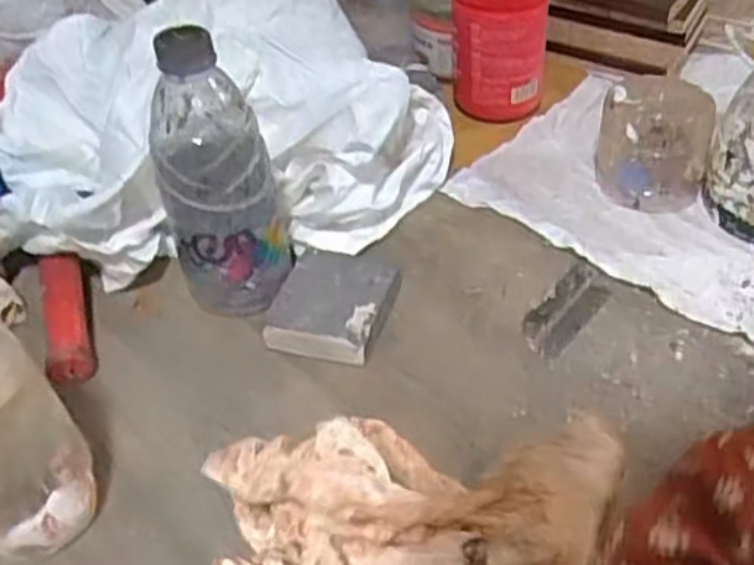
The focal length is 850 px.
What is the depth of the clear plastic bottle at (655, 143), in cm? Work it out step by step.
Edge pixels: (655, 75), (655, 212)
True span ≈ 11.0 cm
Span in pixels = 212 - 75 = 137 px
Distance from the camera = focal length · true span / span in pixels = 850 · 11.0 / 137 = 68.2 cm
